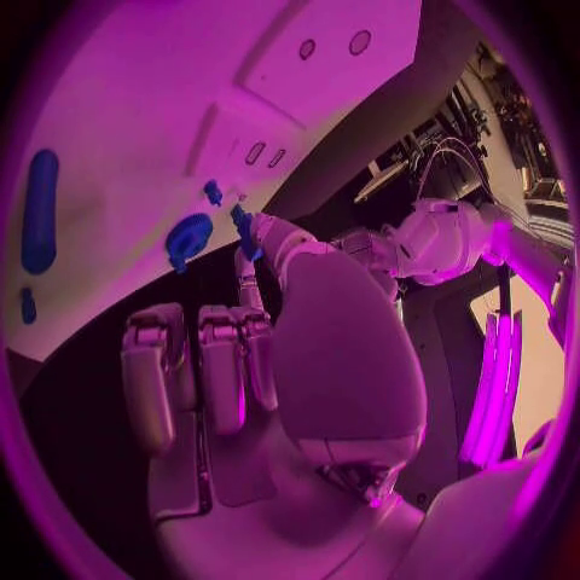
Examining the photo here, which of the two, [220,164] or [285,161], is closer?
[220,164]

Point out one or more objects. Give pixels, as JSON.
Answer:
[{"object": "blue cylinder", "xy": [39, 207]}]

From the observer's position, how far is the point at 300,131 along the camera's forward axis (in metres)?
0.141

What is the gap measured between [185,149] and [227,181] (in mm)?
69

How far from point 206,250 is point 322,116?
23.4 cm

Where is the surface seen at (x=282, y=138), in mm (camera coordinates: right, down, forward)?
(-4, -120, 135)

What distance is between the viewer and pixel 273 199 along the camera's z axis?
281 mm

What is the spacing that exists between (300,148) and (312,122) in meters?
0.037

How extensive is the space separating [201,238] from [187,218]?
1.19 inches

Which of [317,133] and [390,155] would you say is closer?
[317,133]

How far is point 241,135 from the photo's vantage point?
0.103 m

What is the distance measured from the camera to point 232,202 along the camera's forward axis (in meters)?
0.194

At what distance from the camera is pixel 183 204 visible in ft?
0.427

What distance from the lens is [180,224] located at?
0.148 metres

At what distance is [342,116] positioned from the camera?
15.2 cm

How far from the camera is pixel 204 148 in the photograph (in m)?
0.090

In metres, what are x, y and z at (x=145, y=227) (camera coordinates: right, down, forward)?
(-0.126, -0.045, 0.111)

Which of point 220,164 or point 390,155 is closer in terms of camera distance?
point 220,164
